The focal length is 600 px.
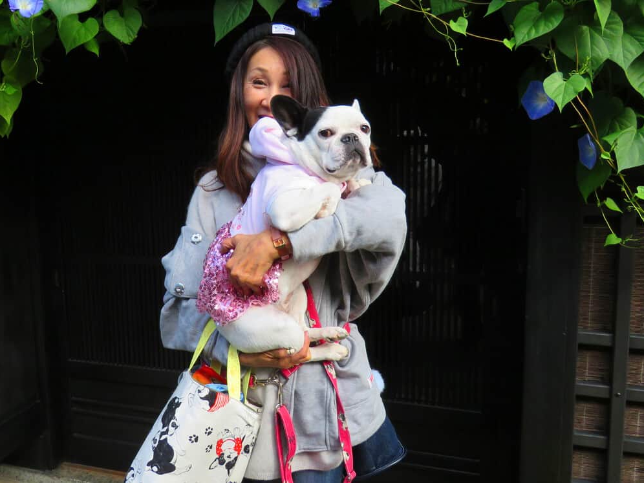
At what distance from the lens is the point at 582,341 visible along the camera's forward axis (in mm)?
1926

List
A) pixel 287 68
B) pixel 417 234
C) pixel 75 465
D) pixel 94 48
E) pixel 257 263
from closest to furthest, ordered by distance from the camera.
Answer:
pixel 257 263 < pixel 287 68 < pixel 94 48 < pixel 417 234 < pixel 75 465

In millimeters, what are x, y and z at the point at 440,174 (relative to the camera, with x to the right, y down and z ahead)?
(456, -259, 2344)

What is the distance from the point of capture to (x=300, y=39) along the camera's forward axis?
1622 mm

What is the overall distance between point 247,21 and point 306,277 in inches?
56.8

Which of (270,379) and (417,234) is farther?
(417,234)

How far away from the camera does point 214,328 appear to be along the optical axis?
1477 millimetres

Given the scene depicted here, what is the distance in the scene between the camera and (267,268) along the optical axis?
4.33ft

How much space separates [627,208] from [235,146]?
1.14 m

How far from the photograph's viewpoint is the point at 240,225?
1.42 m

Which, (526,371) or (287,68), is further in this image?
(526,371)

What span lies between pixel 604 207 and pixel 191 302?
1251 mm

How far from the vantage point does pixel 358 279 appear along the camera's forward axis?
1.49 m

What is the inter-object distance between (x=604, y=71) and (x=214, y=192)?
1125 mm

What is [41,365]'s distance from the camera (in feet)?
9.31

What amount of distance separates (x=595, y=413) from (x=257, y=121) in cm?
143

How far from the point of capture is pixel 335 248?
133 cm

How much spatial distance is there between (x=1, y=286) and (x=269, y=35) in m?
1.82

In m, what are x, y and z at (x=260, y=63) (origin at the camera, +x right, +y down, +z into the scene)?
(-0.16, -0.47, 1.55)

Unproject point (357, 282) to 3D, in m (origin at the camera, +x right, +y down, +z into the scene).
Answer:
(0.09, 0.10, 1.49)

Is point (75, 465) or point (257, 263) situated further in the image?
point (75, 465)

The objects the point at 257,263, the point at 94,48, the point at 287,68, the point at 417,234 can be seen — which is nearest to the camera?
the point at 257,263

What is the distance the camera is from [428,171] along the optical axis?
7.72ft
